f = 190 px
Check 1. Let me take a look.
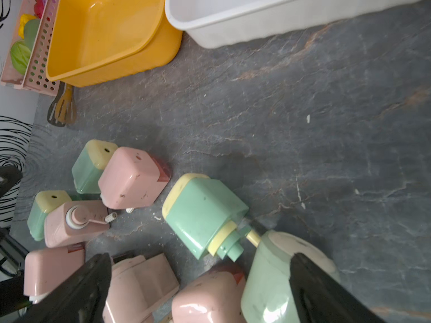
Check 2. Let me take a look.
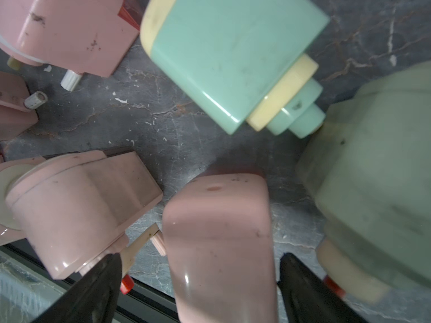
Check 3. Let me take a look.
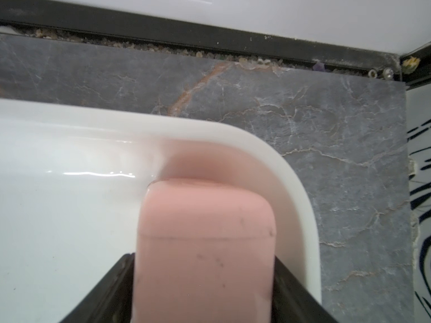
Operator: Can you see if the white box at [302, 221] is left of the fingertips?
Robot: no
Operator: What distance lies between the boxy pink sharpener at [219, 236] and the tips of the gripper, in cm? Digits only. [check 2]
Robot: 2
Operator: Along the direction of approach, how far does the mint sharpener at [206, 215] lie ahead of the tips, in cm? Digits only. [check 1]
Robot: 7
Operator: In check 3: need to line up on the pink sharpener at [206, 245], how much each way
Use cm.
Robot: right 0, then up 3
